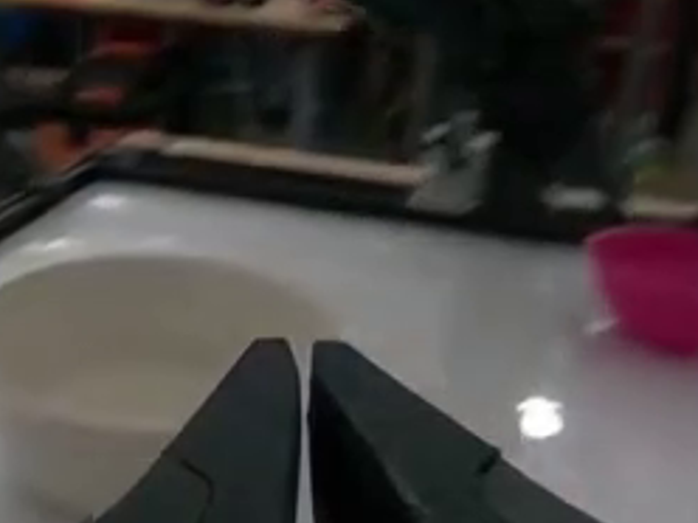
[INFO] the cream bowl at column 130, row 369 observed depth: 0.472 metres
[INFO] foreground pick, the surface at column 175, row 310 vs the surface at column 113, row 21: the surface at column 175, row 310
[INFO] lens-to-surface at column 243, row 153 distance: 0.862 metres
